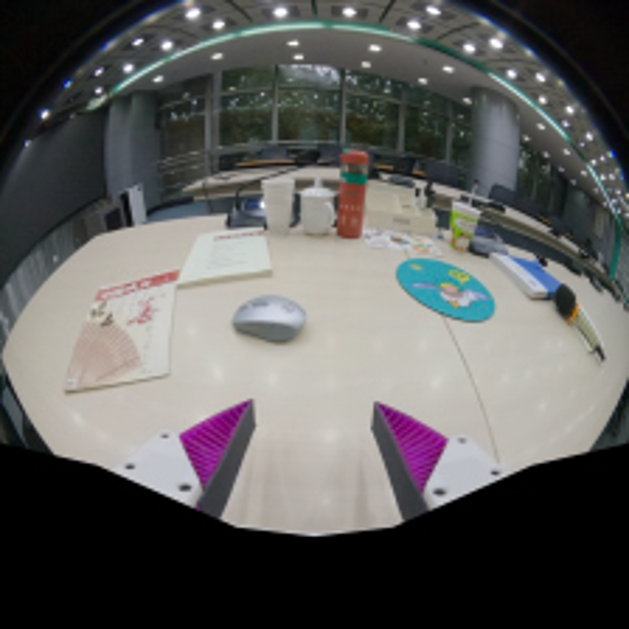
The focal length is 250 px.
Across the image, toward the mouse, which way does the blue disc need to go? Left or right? left
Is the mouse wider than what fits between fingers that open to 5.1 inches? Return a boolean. false
